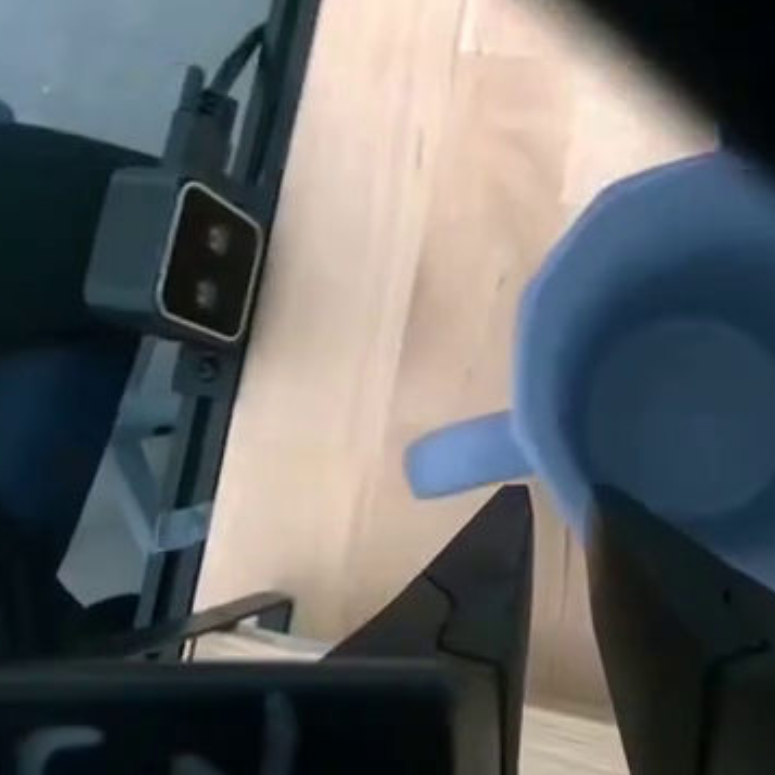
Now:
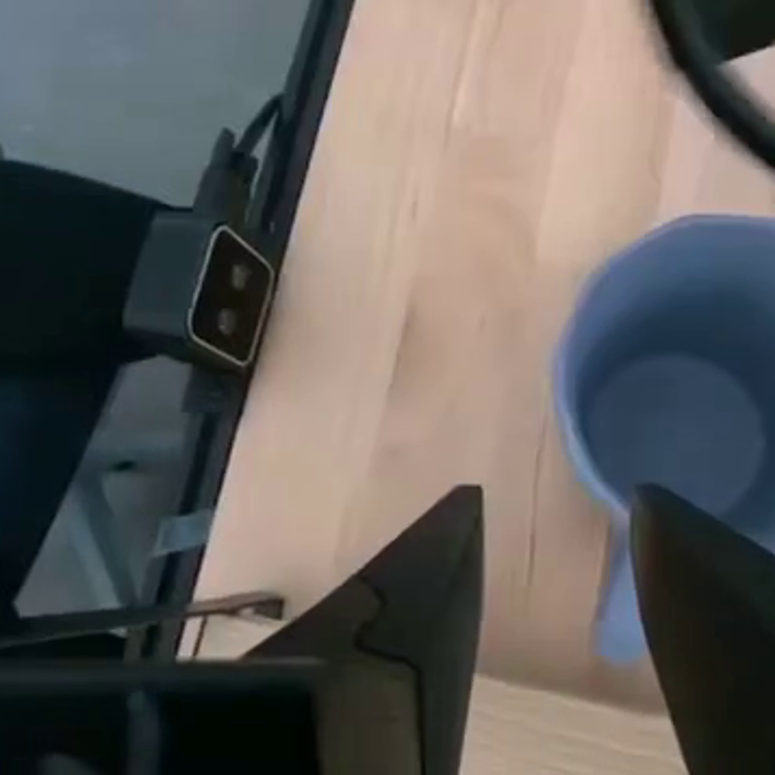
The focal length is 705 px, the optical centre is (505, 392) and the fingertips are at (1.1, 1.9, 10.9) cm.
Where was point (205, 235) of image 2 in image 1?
[171, 194]
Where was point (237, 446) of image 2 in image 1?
[234, 431]
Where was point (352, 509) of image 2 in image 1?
[364, 497]
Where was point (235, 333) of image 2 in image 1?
[218, 305]
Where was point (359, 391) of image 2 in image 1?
[366, 363]
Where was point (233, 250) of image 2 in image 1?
[208, 209]
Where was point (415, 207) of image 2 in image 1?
[421, 143]
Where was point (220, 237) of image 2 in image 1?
[190, 196]
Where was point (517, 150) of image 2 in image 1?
[536, 75]
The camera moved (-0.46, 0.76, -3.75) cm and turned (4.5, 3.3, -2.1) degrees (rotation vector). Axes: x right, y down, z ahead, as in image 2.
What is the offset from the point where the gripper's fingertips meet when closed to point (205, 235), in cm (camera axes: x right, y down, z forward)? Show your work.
Same point in image 1: (171, 194)
Lens distortion: small
Without the rotation = (171, 194) rotated by (-4.5, -3.3, 2.1) degrees = (134, 235)
Disparity in x = 134 - 205 = -71 px
Pixels from centre = 134 - 505 = -371 px
Depth = (focal length × move right - pixels from centre × move ahead) / disparity = (705 × (-0.46) - (-371) × (-3.75)) / (-71) = (-324.3 - 1391.25) / (-71) = -1715.55 / (-71) = 24.2 cm
Right of the camera = (x - centre x) × depth / focal length = (205 - 505) × 24.2 / 705 = -10.3 cm
Down from the camera = (y - centre y) × depth / focal length = (235 - 392) × 24.2 / 705 = -5.4 cm
From the fingertips = (right, down, depth) - fingertips = (-10.3, -5.4, 24.2) - (1.1, 1.9, 10.9) = (-11.4, -7.3, 13.3) cm
Between the fingers? no
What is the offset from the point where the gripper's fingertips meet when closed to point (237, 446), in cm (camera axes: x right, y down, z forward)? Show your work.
Same point in image 1: (234, 431)
Lens distortion: small
Without the rotation = (234, 431) rotated by (-4.5, -3.3, 2.1) degrees = (182, 477)
Disparity in x = 182 - 237 = -55 px
Pixels from centre = 182 - 505 = -323 px
Depth = (focal length × move right - pixels from centre × move ahead) / disparity = (705 × (-0.46) - (-323) × (-3.75)) / (-55) = (-324.3 - 1211.25) / (-55) = -1535.55 / (-55) = 27.9 cm
Right of the camera = (x - centre x) × depth / focal length = (237 - 505) × 27.9 / 705 = -10.6 cm
Down from the camera = (y - centre y) × depth / focal length = (446 - 392) × 27.9 / 705 = 2.1 cm
From the fingertips = (right, down, depth) - fingertips = (-10.6, 2.1, 27.9) - (1.1, 1.9, 10.9) = (-11.7, 0.2, 17.0) cm
Between the fingers? no
